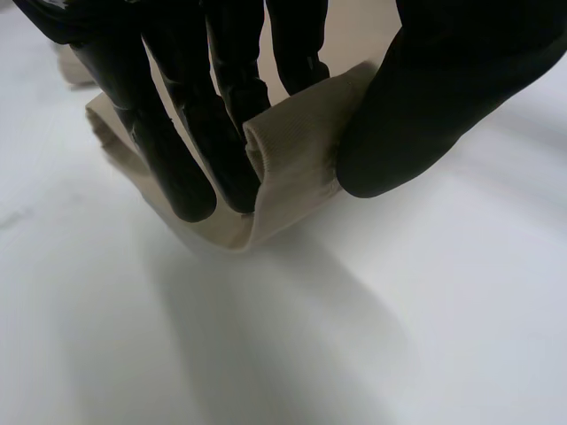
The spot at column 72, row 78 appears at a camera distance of 487 mm.
